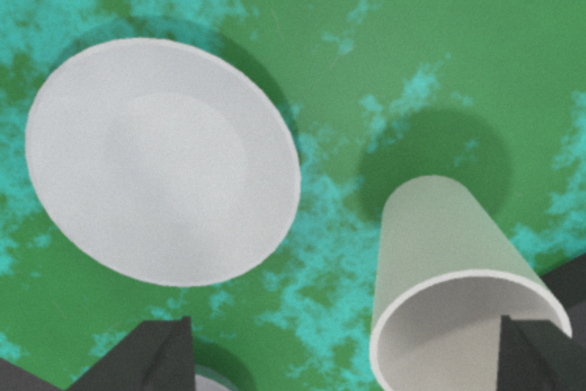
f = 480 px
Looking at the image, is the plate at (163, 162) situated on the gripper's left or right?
Left
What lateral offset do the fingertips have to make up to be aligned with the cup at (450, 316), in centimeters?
Right: 6.0 centimeters
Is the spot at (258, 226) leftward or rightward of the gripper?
Left
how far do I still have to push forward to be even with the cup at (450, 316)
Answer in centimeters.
17.2 centimeters
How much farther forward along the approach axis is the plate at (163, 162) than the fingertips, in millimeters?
207 millimeters
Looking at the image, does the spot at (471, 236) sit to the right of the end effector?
Yes
